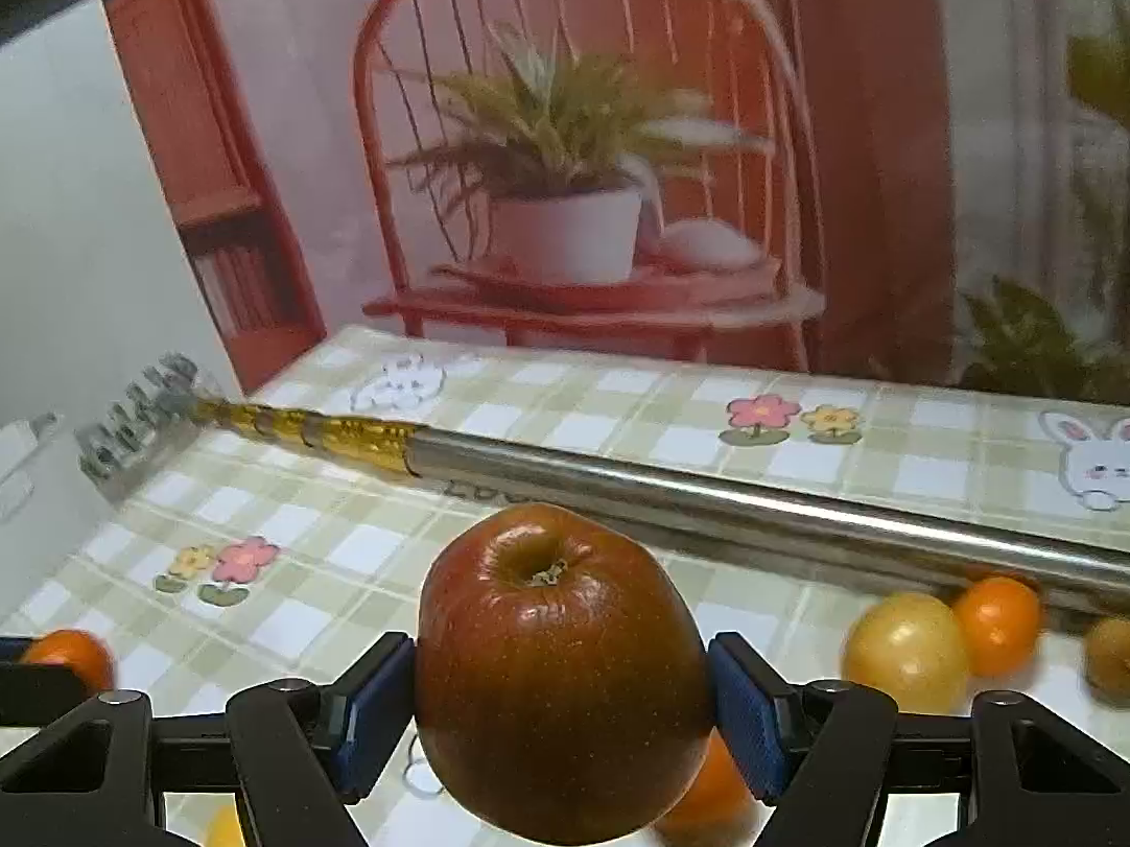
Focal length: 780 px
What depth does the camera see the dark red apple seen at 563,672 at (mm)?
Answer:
114 millimetres.
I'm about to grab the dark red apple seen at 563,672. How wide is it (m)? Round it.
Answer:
0.05 metres.
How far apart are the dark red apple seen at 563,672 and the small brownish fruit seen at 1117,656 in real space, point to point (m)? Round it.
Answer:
0.22 metres.
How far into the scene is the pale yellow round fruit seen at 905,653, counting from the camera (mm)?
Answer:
228 millimetres.
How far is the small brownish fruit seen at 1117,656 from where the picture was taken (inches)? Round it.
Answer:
9 inches.
